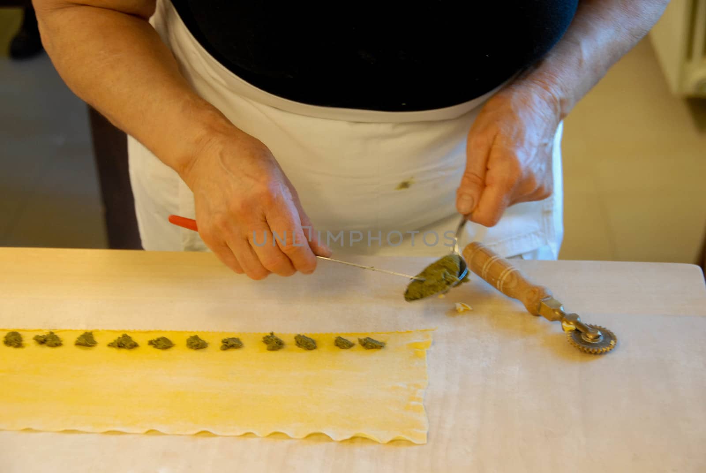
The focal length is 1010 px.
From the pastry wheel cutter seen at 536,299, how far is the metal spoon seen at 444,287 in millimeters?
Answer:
80 mm
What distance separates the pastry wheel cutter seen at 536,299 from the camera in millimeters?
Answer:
853 mm
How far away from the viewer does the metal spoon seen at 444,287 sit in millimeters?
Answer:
876 mm
